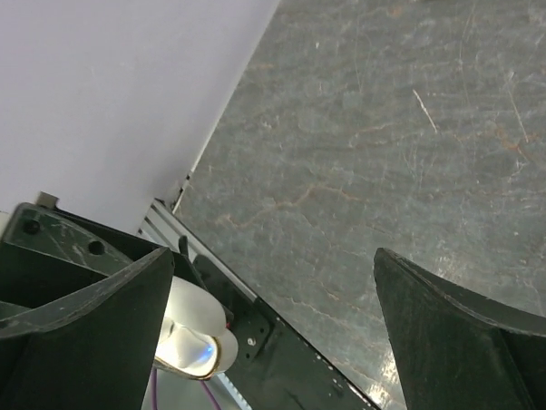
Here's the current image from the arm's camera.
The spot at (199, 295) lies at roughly 16.0 cm from the camera.
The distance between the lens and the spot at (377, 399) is 36.3 cm.
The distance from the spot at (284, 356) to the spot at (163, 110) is 49.7 cm.
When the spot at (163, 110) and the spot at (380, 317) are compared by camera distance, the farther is the spot at (163, 110).
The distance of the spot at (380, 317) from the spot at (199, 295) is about 28.2 cm.
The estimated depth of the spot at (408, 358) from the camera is 11.1 cm.
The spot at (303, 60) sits 57.5 cm from the camera.
